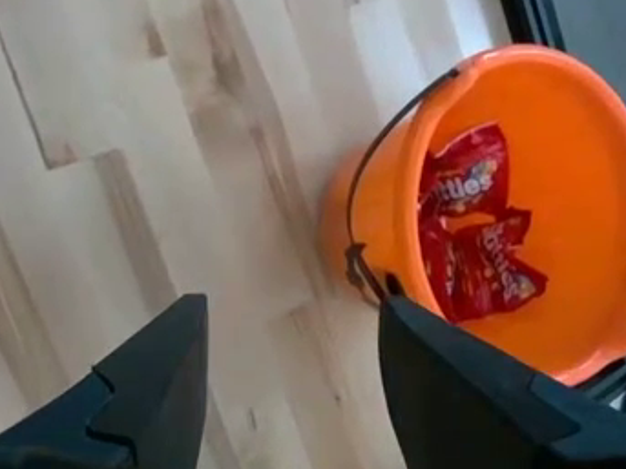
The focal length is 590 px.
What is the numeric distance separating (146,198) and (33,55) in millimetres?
99

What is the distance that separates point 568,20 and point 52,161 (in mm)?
1770

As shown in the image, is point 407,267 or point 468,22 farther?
point 468,22

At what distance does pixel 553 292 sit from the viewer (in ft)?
1.161

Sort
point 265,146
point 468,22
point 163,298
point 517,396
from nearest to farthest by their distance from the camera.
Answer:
point 517,396
point 163,298
point 265,146
point 468,22

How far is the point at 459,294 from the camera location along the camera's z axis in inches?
14.87

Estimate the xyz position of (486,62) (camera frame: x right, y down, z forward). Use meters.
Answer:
(0.078, -0.078, 0.279)

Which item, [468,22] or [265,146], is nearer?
[265,146]

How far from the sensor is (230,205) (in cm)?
36.2

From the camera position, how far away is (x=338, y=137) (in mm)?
399

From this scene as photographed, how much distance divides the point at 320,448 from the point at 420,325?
31.6cm

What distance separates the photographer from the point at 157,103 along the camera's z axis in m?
0.342

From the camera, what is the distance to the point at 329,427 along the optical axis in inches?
15.35

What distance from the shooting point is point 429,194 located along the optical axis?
1.268 ft

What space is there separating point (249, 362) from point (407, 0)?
27.4cm

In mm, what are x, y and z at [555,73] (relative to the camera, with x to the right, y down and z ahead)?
(121, -81, 311)

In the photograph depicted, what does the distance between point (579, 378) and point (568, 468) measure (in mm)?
274

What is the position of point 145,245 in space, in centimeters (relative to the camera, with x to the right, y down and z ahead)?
(-9.7, 0.6, 33.6)

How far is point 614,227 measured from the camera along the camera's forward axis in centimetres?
34.6

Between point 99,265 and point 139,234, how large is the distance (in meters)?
0.029

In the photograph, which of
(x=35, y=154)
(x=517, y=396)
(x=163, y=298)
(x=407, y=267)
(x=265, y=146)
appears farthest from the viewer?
(x=265, y=146)

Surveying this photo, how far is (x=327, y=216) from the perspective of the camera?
37.6 cm

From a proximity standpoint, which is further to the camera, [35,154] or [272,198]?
[272,198]
